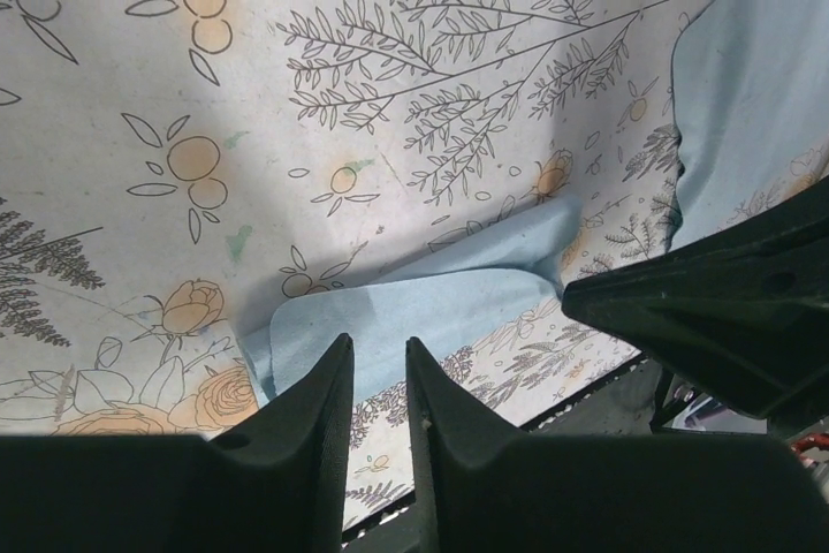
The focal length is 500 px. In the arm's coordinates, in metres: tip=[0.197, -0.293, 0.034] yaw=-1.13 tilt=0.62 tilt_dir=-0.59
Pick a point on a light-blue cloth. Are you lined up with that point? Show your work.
Light-blue cloth: at (445, 300)
Going straight down, the gripper lands at: (345, 306)
Error right in the image ≈ 0.040 m
Error up in the image ≈ -0.010 m
Image right, in the arm's axes = (cos(yaw), sin(yaw)) = (cos(-1.13), sin(-1.13)) = (0.427, -0.904)
Image up, in the arm's axes = (-sin(yaw), cos(yaw)) = (0.904, 0.427)
Move = error right × image right + error up × image up = 0.040 × (0.427, -0.904) + (-0.010) × (0.904, 0.427) = (0.008, -0.040) m
Target = tip + move = (0.197, -0.293) + (0.008, -0.040) = (0.205, -0.333) m
Length of the move = √(0.008² + (-0.040)²) = 0.041 m
Lined up (within 0.02 m)? 0.041 ≥ 0.02, so no
